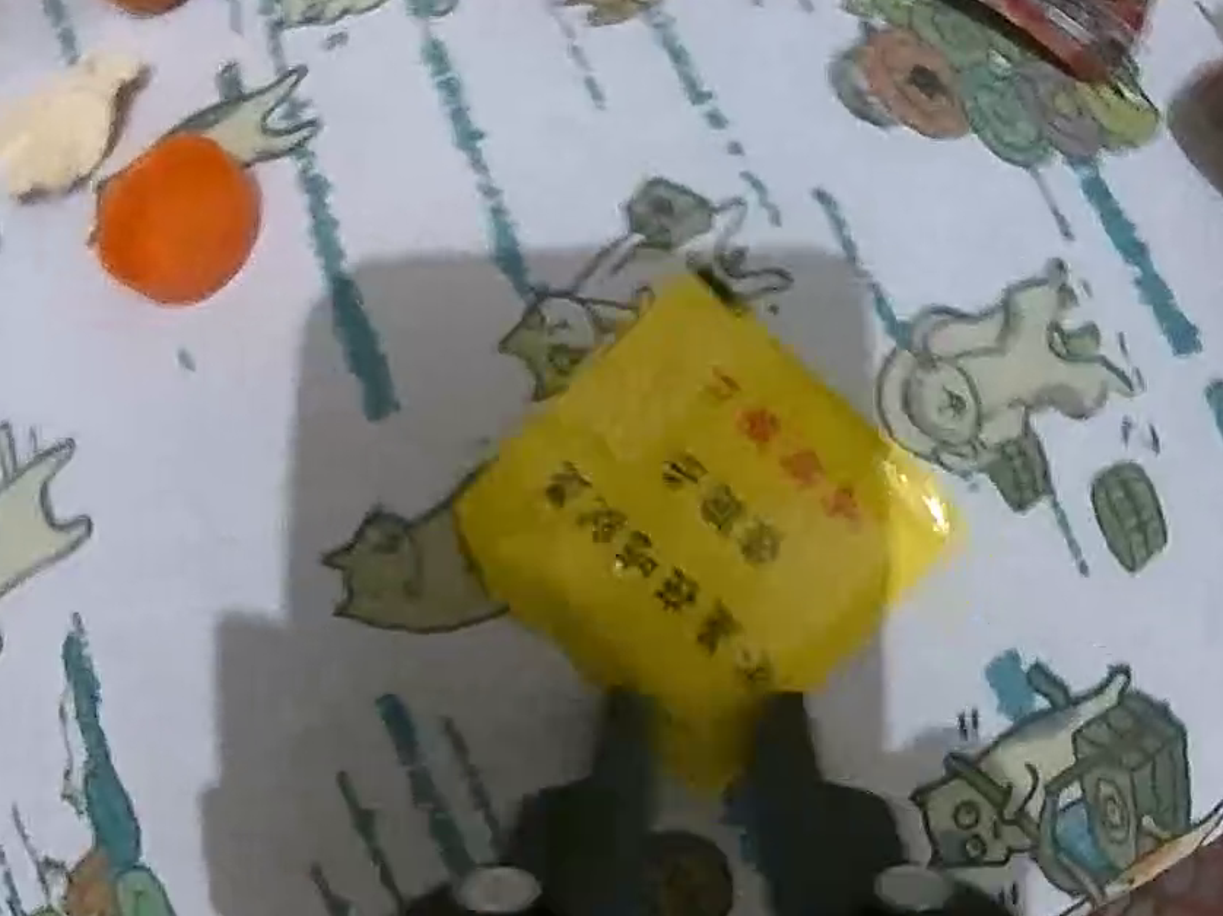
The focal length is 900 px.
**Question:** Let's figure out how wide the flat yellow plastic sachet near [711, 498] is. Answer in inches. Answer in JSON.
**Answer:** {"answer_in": 2.3}

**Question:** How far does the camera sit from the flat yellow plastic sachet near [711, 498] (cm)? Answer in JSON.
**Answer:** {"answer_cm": 12.8}

